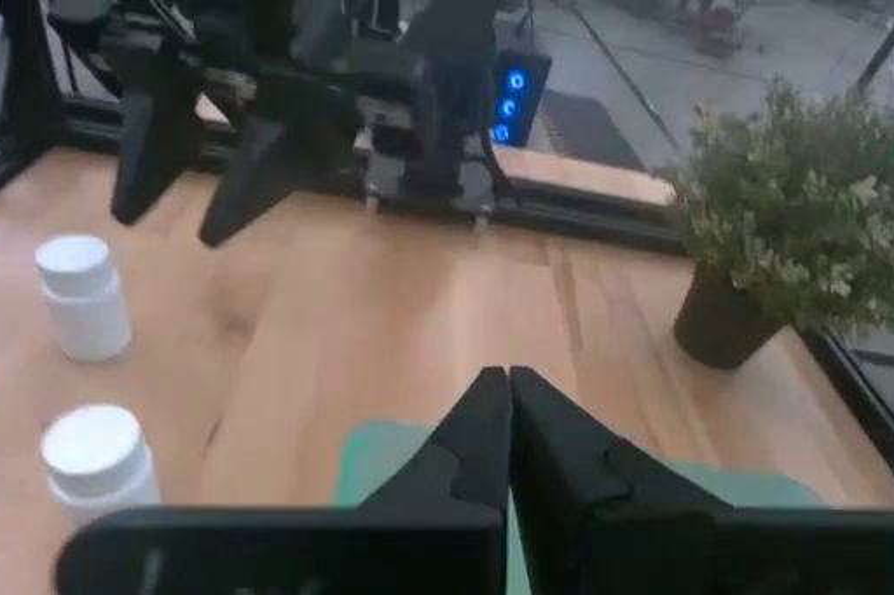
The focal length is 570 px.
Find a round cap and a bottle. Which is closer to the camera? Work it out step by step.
Round cap: at (93, 444), depth ≈ 23.5 cm
Bottle: at (81, 287), depth ≈ 31.4 cm
Depths: 23.5 < 31.4
Answer: round cap
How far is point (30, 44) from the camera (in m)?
0.463
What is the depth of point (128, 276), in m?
0.411
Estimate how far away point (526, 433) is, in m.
0.088
